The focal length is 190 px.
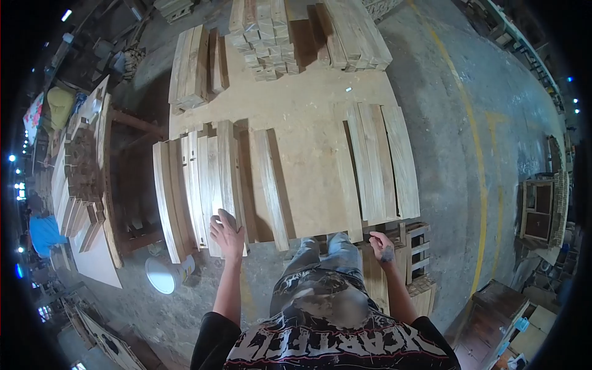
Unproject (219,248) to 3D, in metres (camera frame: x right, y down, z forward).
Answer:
(-0.290, 0.219, 0.625)

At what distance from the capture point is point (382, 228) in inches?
51.88

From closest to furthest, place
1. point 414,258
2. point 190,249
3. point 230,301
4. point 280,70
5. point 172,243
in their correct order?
point 230,301 < point 172,243 < point 190,249 < point 280,70 < point 414,258

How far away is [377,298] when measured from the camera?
1147mm

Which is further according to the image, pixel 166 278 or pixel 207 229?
pixel 166 278

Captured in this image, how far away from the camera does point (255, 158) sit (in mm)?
684

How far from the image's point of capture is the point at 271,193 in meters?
0.66

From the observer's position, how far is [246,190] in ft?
2.33

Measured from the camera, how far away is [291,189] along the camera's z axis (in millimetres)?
703

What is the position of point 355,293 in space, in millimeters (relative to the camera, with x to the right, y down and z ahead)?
(120, 222, 344)

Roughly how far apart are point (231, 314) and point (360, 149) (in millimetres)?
675

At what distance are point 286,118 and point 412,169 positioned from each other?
1.727ft

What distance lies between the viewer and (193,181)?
0.63 metres

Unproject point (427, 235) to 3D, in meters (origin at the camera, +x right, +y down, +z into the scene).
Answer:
(1.029, 0.384, 1.229)

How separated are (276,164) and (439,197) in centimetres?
143.2

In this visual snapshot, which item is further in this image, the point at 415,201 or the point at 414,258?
the point at 414,258

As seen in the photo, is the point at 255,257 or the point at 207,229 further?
the point at 255,257

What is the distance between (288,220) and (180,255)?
42.8cm

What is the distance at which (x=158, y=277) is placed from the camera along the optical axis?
1.02 metres

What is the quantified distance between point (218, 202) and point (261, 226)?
19.4 centimetres

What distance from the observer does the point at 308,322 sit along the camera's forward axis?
264 millimetres

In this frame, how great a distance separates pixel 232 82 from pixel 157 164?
46.5 centimetres

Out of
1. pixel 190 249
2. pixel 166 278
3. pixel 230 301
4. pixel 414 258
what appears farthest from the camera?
pixel 414 258
